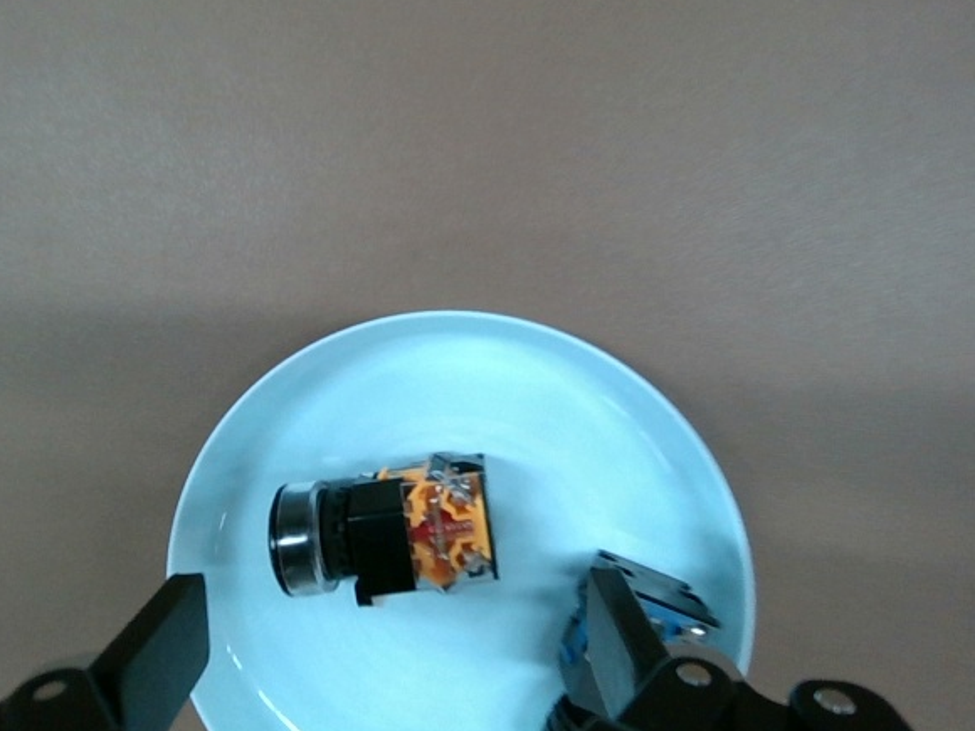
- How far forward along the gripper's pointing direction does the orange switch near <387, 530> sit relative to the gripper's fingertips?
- 0.026 m
